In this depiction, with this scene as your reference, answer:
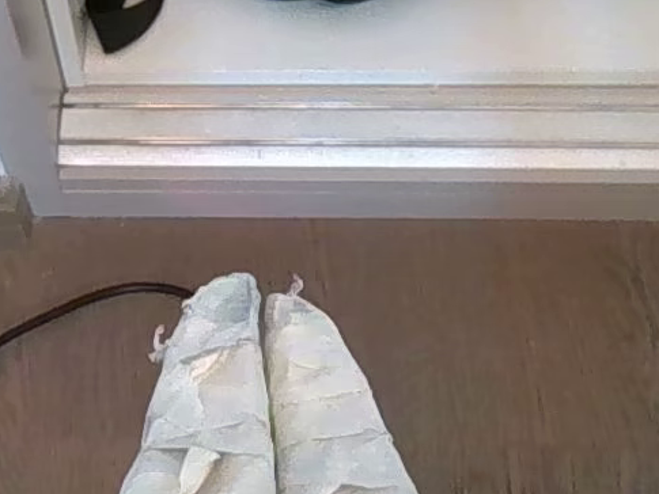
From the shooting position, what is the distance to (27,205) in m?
0.81

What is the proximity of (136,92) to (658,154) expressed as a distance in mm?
476

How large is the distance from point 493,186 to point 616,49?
7.22 inches

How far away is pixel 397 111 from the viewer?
85.8 centimetres

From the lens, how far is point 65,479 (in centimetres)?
71.0

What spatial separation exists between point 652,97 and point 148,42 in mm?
473

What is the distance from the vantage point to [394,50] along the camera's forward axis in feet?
2.92

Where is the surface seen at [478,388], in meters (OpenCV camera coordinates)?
(0.127, 0.126, 0.800)

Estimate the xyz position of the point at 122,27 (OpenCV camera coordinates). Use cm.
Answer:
(-19.9, -20.9, 84.8)

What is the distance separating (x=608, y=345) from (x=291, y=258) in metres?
0.29

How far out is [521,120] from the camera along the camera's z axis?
2.835ft

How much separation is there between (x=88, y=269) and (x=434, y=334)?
1.068 ft

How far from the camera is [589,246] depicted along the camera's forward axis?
0.89 meters

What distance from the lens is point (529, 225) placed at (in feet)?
2.93

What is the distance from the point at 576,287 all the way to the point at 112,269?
431 mm

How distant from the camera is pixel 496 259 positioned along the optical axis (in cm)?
87.1

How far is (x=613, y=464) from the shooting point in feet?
2.55

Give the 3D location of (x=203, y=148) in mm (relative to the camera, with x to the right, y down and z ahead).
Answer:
(-118, -90, 818)
